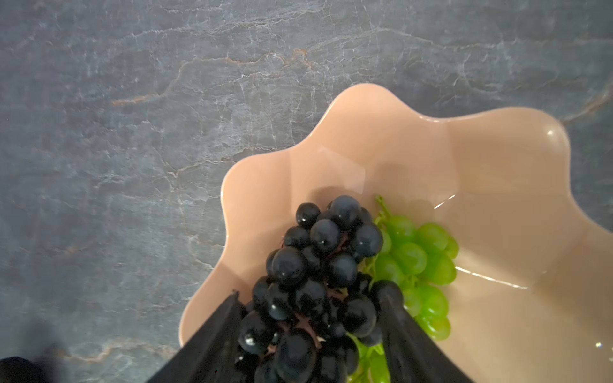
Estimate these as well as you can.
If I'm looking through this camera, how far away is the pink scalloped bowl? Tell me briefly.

About 13.4 cm.

